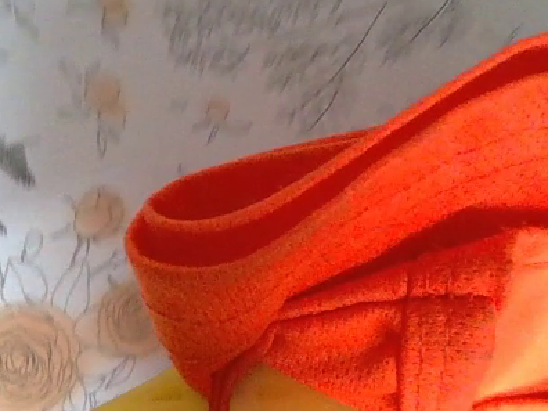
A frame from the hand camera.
The distance between the lens and the spot at pixel (96, 112) is 19.0 centimetres.
Relative to the camera, the spot at pixel (6, 134) sits at a depth of 18.0 centimetres.
The camera sees the spot at pixel (98, 78) at a depth of 19.1 centimetres.
The camera's distance to the spot at pixel (237, 139) comes out to 20.5 centimetres.
